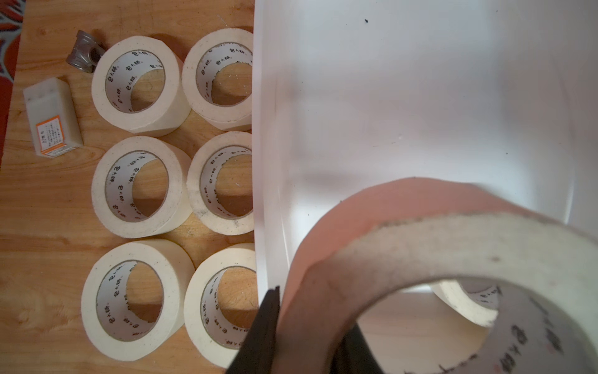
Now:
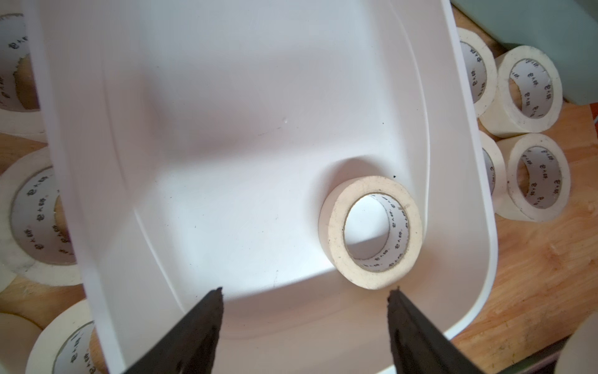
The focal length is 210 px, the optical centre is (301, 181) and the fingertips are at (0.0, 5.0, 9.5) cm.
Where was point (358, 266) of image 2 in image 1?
[466, 295]
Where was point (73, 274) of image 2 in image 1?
[227, 226]
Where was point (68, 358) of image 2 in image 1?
[209, 290]
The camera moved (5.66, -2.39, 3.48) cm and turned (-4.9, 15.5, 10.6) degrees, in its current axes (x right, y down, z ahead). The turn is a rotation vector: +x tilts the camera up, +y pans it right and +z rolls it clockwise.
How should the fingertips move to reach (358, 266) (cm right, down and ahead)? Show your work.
Match in image 1: (466, 295)
Lens distortion: small
With the camera's turn undone = (466, 295) rotated by (4.9, -15.5, -10.6) degrees = (398, 236)
Disparity in x = 398 − 358 = 40 px
Pixels from centre = 398 − 301 = 97 px
Depth = (focal length × move right − pixels from centre × move ahead) ÷ disparity = (210 × 5.66 − 97 × 3.48) ÷ 40 = (1188.6 − 337.56) ÷ 40 = 851.04 ÷ 40 = 21.3 cm
Right of the camera ≈ 5.8 cm
Down from the camera ≈ 8.1 cm
From the fingertips = (right, down, depth) − fingertips = (5.8, 8.1, 21.3) − (0.0, 5.0, 9.5) = (5.8, 3.1, 11.8) cm
Would closing now pinch that exact spot? no
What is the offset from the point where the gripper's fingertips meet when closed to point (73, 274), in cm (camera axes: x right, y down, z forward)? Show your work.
Match in image 1: (227, 226)
Lens distortion: small
With the camera's turn undone = (227, 226) rotated by (4.9, -15.5, -10.6) degrees = (167, 232)
Disparity in x = 167 − 73 = 94 px
Pixels from centre = 167 − 301 = -134 px
Depth = (focal length × move right − pixels from centre × move ahead) ÷ disparity = (210 × 5.66 − (-134) × 3.48) ÷ 94 = (1188.6 − (-466.32)) ÷ 94 = 1654.92 ÷ 94 = 17.6 cm
Right of the camera ≈ -19.3 cm
Down from the camera ≈ 7.4 cm
From the fingertips = (right, down, depth) − fingertips = (-19.3, 7.4, 17.6) − (0.0, 5.0, 9.5) = (-19.3, 2.4, 8.1) cm
Would closing now pinch that exact spot? no
